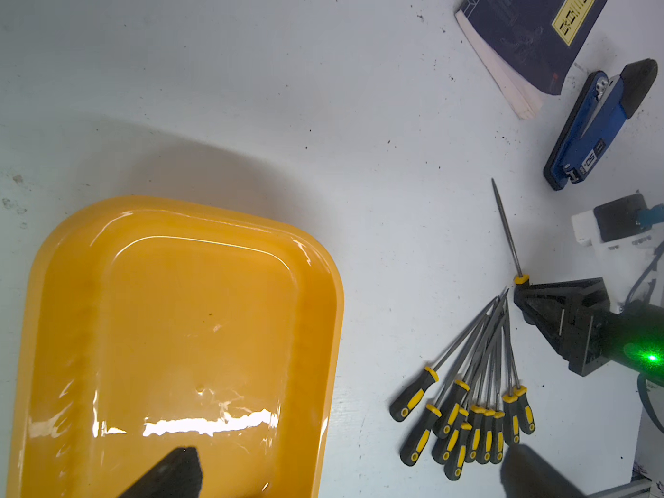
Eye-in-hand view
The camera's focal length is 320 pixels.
TCP lateral offset to the dark blue book located at (x=536, y=32) (cm; positive means right)	19.6
the dark blue book located at (x=536, y=32) height off gripper centerline, wrist view (cm; count up as positive)	15.5
forward distance from the gripper tips along the tool axis to the dark blue book located at (x=536, y=32) (cm)	34.9
